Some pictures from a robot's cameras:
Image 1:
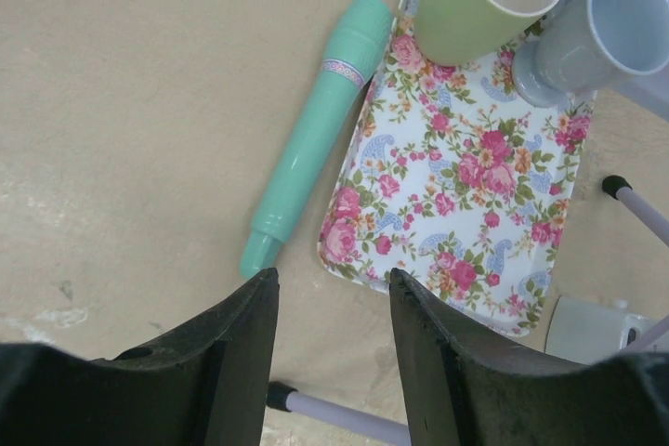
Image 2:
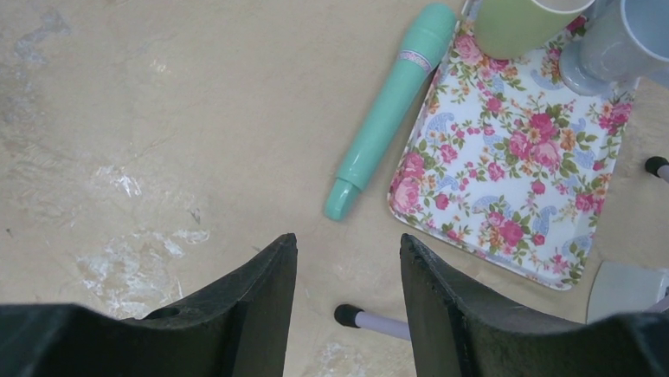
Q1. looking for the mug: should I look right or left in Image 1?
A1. right

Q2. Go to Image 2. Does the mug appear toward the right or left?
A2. right

